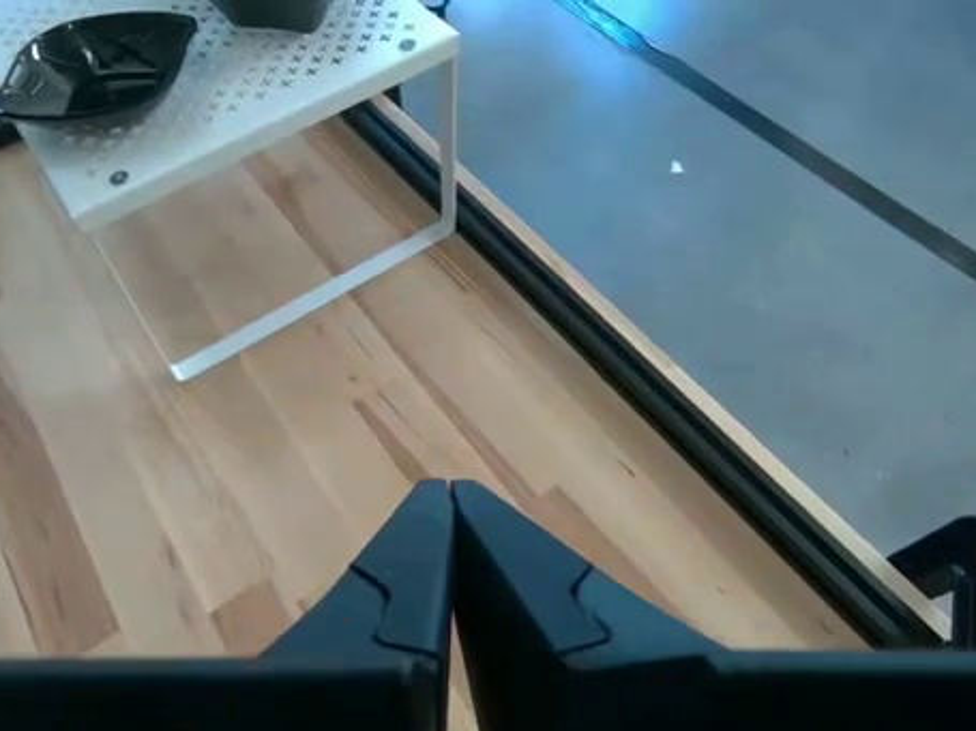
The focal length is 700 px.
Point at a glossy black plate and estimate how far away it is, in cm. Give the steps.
Position in the image: (93, 71)
Edge pixels: (11, 67), (181, 67)
Size in the image = 181 - 11 = 170 px
Real size ≈ 8.6 cm
Depth = focal length · real size / size in the image = 700 · 8.6 / 170 = 35.4 cm
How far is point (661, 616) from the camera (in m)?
0.064
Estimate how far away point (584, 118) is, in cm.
184.8
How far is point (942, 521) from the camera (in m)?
1.237
